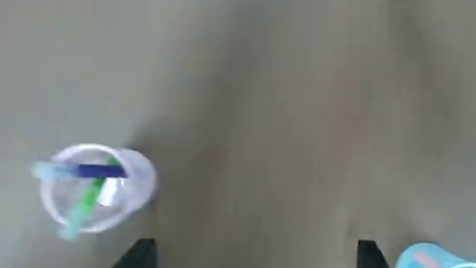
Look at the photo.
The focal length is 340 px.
**Question:** How far must the arm move sideways so the gripper is aligned with the green pen at (87, 202) in centimeters? Tell me briefly.
**Answer:** Just about 19.2 centimeters to the left.

**Question:** how far from the purple-ended pen at (97, 171) are the gripper tips right now
Give it in centimeters. Answer in a sentence.
**Answer:** Distance is 28.6 centimeters.

**Question:** how far do the fingers have to go forward to get to the green pen at (87, 202)
Give it in centimeters. Answer in a sentence.
**Answer:** That'd be 18.8 centimeters.

